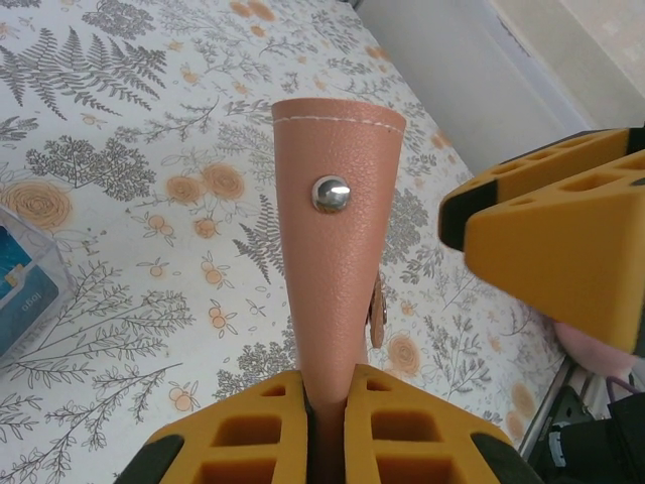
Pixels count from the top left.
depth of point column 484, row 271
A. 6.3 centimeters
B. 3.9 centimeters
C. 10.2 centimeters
C
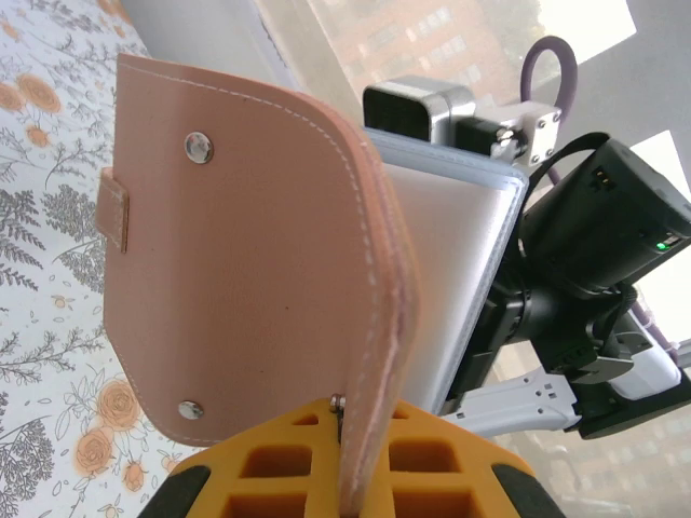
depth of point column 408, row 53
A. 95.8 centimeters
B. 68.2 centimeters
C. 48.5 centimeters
B
